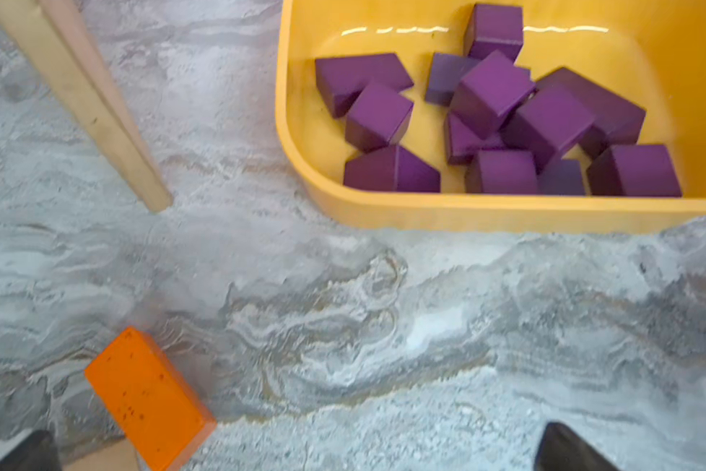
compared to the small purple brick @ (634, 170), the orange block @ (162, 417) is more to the left in this shot.
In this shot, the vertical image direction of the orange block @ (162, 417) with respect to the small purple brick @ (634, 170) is down.
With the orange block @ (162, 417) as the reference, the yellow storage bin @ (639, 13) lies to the right in the picture.
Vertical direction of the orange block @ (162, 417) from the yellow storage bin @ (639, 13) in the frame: down
